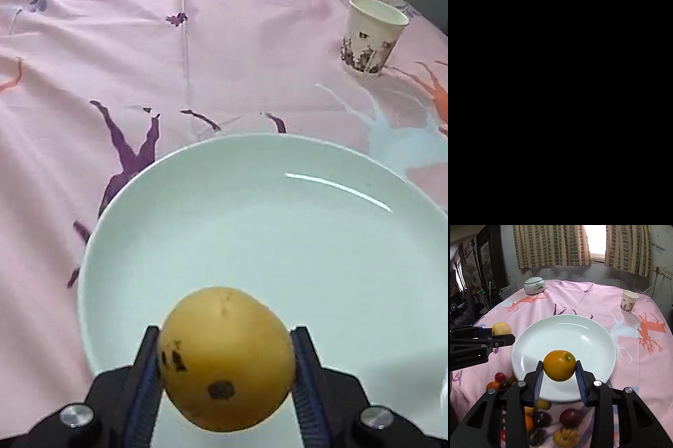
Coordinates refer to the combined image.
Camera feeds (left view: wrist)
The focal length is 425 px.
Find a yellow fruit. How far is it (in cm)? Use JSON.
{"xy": [227, 358], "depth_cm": 9.6}
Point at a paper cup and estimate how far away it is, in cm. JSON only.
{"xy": [374, 35], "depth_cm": 40.9}
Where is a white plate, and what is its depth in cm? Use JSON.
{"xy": [294, 233], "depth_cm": 29.4}
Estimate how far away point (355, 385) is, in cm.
9.0
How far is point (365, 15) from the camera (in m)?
0.397
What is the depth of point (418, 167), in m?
0.359
